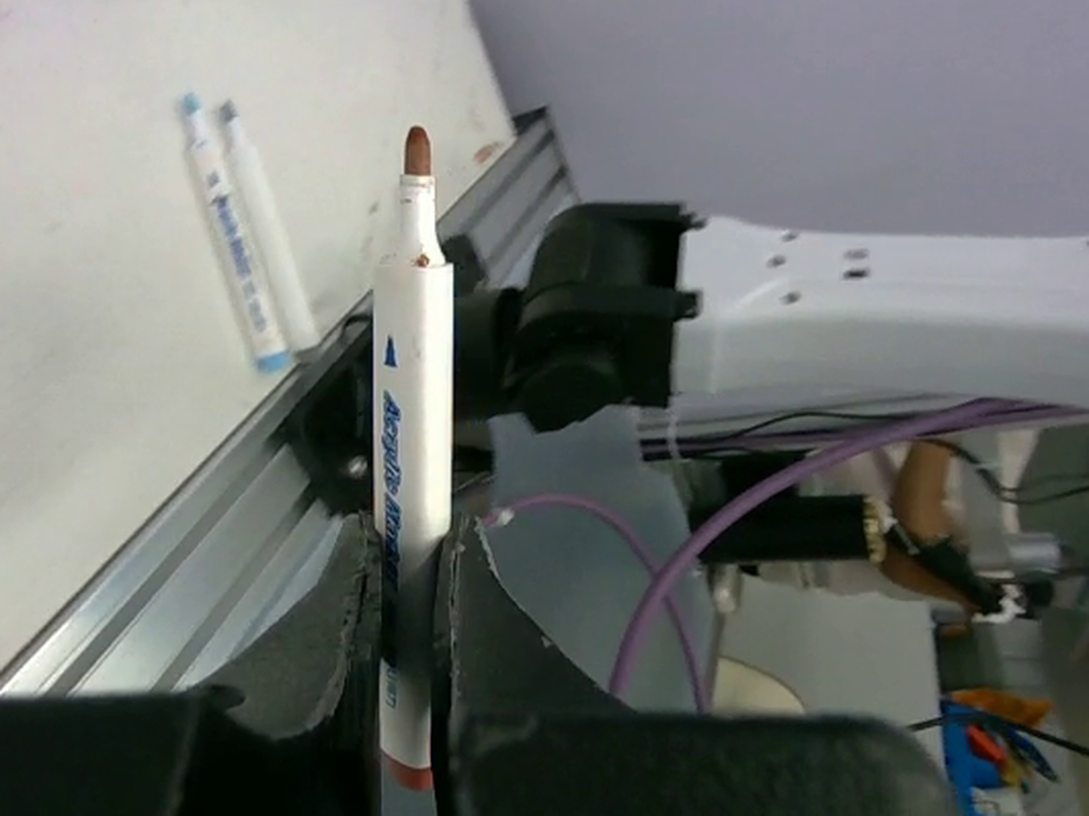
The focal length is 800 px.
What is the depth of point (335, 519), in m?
0.360
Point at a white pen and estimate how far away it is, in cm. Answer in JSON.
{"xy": [413, 277], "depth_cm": 11.2}
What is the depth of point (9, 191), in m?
0.250
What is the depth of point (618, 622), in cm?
62.7
